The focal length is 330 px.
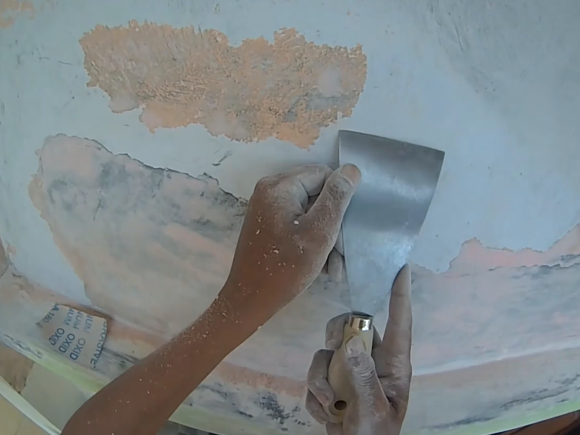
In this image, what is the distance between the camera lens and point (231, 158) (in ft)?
0.764

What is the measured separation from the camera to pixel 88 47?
0.183 m

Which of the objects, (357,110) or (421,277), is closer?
(357,110)

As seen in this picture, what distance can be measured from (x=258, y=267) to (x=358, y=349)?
0.277 feet

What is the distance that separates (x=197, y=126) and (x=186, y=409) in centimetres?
32.5

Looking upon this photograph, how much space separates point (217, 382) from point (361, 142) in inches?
13.29

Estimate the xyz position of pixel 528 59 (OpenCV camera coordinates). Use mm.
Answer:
(163, -112, 157)

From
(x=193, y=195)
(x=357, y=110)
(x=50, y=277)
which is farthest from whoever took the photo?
(x=50, y=277)

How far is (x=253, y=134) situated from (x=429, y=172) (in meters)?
0.122

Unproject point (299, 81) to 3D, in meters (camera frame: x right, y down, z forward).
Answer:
(0.007, -0.087, 0.195)

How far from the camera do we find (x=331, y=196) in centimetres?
19.3

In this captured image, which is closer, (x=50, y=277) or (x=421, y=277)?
(x=421, y=277)

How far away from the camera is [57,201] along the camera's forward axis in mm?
273

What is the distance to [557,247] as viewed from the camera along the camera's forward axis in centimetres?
23.6

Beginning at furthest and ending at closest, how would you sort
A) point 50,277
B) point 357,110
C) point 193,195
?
1. point 50,277
2. point 193,195
3. point 357,110

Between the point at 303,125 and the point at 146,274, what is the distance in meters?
0.229

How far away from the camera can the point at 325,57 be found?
18.3 cm

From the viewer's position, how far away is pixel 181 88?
0.202 metres

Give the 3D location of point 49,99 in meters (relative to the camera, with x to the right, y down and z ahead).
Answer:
(-0.199, -0.107, 0.207)

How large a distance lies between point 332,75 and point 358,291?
0.463ft

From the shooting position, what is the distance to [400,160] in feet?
0.683

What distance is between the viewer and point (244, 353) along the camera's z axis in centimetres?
38.2
